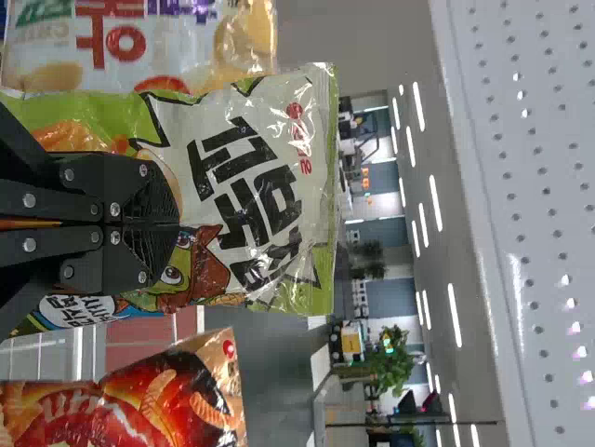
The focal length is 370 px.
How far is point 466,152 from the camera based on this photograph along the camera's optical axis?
28.0cm

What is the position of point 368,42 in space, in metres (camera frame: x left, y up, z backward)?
(-0.347, 0.929, -1.890)

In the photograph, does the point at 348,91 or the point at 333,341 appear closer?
the point at 348,91

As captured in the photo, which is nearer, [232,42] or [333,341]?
[232,42]

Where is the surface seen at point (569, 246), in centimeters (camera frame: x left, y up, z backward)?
(-18.9, -1.8, -25.6)

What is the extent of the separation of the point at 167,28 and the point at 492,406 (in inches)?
223.95

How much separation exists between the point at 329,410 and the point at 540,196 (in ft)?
19.428

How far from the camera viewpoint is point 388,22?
176.8 centimetres

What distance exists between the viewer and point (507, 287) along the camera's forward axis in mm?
258

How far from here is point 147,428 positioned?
0.227 metres

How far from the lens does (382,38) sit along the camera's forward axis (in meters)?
1.865

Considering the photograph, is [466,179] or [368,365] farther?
[368,365]

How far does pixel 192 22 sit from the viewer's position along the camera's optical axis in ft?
0.932

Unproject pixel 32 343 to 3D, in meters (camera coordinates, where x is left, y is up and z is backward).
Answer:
(0.216, -0.098, -0.291)

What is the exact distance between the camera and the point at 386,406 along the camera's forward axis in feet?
22.006

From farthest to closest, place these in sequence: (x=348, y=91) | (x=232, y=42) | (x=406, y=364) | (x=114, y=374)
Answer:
(x=406, y=364), (x=348, y=91), (x=232, y=42), (x=114, y=374)

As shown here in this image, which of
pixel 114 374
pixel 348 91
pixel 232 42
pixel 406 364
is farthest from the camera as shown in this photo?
pixel 406 364

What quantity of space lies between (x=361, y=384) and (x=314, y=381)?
1725 mm

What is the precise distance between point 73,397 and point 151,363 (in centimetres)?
4.9

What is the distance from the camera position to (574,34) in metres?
0.284

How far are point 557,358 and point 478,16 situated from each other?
0.269 metres

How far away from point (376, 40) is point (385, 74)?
0.930 feet

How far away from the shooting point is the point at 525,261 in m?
0.259
